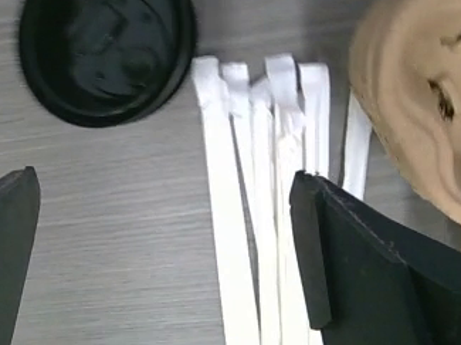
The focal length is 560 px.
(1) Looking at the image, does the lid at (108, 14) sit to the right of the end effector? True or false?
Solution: False
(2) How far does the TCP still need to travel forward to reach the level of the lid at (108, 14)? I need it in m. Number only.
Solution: 0.136
